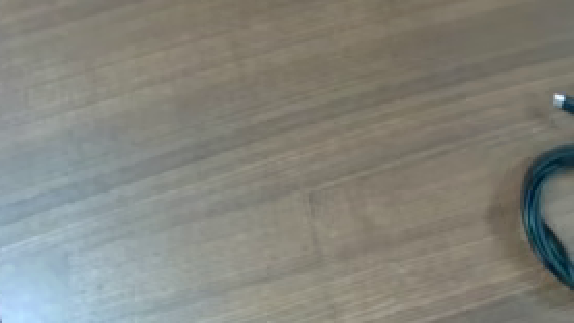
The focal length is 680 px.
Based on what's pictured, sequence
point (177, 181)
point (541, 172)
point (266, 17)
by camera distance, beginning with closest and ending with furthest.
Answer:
1. point (541, 172)
2. point (177, 181)
3. point (266, 17)

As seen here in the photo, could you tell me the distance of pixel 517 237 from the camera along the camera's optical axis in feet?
1.480

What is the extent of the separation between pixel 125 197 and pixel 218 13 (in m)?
0.155

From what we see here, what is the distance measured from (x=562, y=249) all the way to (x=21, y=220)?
362 mm

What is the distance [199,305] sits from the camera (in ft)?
1.475

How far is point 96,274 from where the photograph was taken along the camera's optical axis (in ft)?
1.508

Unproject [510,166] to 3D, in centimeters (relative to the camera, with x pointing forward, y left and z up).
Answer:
(46.5, -15.8, -0.4)

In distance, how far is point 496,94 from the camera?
1.581 feet

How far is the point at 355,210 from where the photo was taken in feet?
1.518

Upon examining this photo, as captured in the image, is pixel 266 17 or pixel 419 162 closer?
pixel 419 162

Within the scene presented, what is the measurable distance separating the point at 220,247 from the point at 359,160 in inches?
4.40

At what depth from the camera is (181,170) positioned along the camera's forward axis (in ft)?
1.567

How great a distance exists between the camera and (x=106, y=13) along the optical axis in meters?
0.519

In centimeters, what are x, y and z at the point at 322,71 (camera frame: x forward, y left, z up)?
(49.5, -2.7, 6.7)

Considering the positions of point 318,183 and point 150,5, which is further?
point 150,5

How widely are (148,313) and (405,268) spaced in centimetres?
16.9

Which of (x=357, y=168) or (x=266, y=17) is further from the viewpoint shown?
(x=266, y=17)

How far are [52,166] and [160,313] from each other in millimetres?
130

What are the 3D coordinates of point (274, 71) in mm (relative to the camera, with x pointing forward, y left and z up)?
(497, 9, 67)

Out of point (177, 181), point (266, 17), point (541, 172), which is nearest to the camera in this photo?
point (541, 172)

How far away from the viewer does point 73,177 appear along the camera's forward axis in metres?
0.481

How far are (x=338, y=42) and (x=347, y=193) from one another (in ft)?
0.385

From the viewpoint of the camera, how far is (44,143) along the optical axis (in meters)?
0.490
